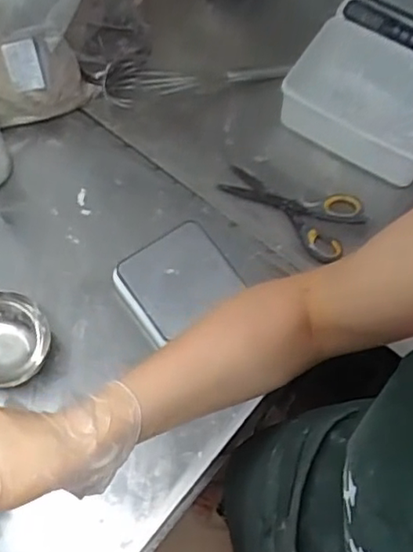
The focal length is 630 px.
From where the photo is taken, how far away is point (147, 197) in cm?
85.0

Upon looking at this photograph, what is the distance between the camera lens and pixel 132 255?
78.8cm

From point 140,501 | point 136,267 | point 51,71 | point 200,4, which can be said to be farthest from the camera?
point 200,4

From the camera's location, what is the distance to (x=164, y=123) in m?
0.912

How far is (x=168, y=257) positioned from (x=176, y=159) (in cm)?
18.0

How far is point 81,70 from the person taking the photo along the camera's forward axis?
2.909 feet

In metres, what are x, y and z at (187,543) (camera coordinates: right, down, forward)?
(-0.043, 0.617, 1.381)

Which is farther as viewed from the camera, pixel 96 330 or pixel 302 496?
pixel 96 330

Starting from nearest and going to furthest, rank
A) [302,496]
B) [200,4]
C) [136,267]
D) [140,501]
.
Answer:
[302,496], [140,501], [136,267], [200,4]

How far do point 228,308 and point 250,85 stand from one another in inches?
22.50

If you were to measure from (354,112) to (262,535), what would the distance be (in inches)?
22.85

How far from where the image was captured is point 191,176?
34.52 inches

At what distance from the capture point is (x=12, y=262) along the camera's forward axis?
0.802 meters

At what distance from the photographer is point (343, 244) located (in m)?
0.835

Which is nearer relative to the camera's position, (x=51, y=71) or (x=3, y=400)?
(x=3, y=400)

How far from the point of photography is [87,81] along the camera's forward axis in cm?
89.2

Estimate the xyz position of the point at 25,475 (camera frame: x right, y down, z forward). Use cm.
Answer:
(-9.8, 10.7, 32.6)

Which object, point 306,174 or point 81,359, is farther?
point 306,174

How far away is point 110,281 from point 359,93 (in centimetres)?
43.6

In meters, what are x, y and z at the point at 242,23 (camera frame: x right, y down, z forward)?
(0.055, -0.387, 1.030)

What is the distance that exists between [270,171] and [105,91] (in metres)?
0.252

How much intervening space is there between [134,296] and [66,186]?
0.195 m

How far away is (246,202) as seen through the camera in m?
0.861
